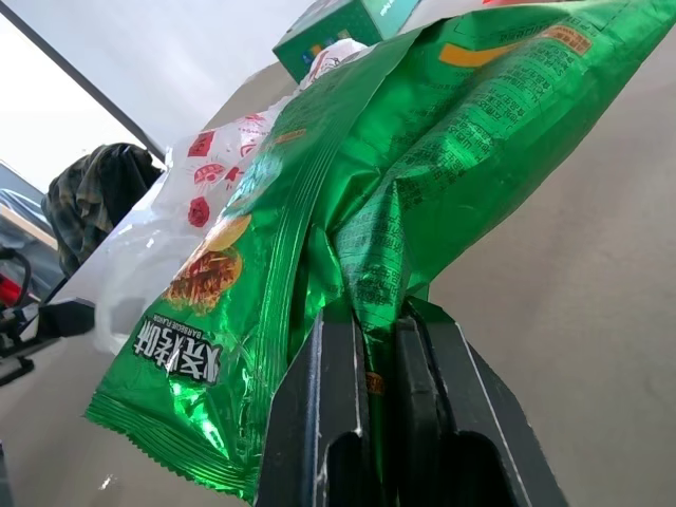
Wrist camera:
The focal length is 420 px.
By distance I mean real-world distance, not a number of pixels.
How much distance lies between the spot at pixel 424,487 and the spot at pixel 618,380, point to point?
About 115 millimetres.
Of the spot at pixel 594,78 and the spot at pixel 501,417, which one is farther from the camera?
Looks like the spot at pixel 594,78.
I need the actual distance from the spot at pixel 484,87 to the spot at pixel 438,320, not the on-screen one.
Somewhere around 62 millimetres.
